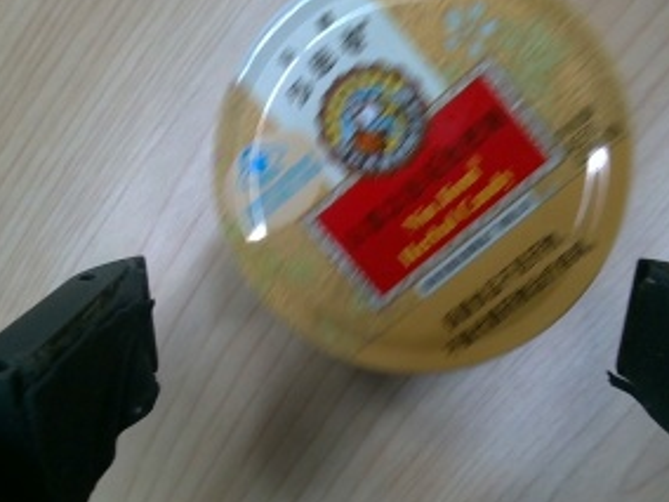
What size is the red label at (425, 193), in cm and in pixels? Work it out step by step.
Physical size ≈ 3.5 cm
Edges: (350, 258), (514, 117)
Size in the image = sqrt((514 - 350)^2 + (258 - 117)^2) = 216 px
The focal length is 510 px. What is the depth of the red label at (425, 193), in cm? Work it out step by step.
Distance from the camera = focal length * physical size / size in the image = 510 * 3.5 / 216 = 8.3 cm
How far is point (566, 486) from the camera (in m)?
0.115
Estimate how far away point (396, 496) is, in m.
0.118
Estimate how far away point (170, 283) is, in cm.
11.3
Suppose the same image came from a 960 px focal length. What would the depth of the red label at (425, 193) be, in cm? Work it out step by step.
Distance from the camera = focal length * physical size / size in the image = 960 * 3.5 / 216 = 15.6 cm
